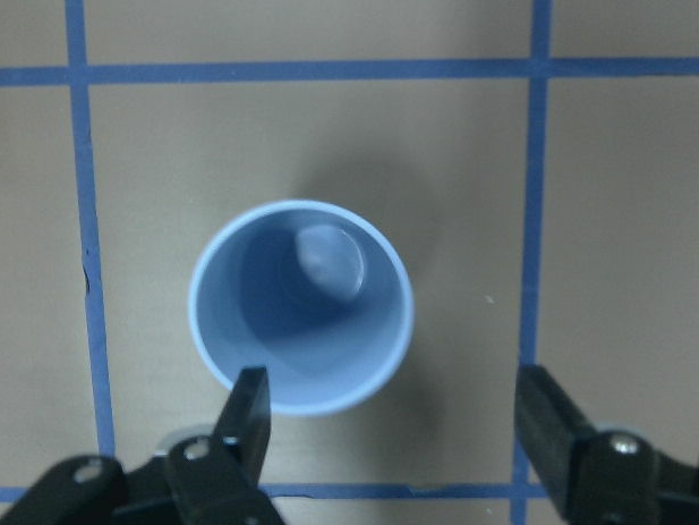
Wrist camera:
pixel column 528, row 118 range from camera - 28.0 centimeters
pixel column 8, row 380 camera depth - 30.9 centimeters
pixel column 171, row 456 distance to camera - 10.3 centimeters
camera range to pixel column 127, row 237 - 29.5 centimeters
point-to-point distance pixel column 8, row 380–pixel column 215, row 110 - 19.7 centimeters
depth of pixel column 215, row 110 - 28.4 centimeters
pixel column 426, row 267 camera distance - 29.3 centimeters
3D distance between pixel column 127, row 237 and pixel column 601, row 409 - 28.5 centimeters
